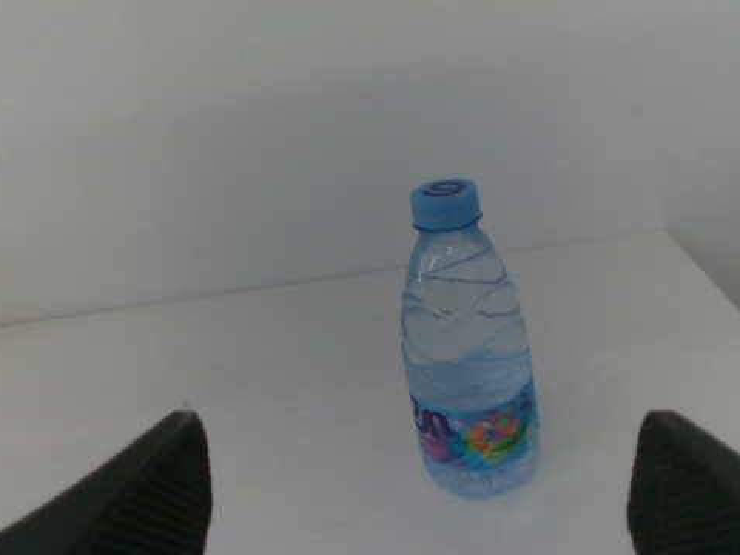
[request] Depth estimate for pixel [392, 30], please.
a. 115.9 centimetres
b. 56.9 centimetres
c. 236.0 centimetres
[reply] b
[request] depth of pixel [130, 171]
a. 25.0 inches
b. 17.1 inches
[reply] a
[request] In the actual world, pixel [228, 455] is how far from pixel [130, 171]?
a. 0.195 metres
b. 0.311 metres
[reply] b
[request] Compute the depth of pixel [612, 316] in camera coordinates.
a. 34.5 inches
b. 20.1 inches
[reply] b
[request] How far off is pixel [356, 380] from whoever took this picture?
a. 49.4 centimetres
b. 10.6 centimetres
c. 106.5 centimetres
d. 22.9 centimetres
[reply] a
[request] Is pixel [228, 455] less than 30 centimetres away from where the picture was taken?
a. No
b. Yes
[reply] a
